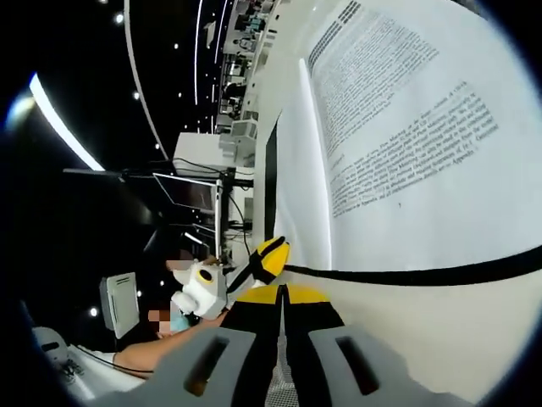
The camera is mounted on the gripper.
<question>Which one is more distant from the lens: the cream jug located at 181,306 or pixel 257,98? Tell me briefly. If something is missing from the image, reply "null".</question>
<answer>null</answer>
<question>Does this frame include the printed page?</question>
<answer>Yes</answer>
<question>Tell me if pixel 201,142 is nearer to the camera than 2000 mm.</question>
<answer>No</answer>
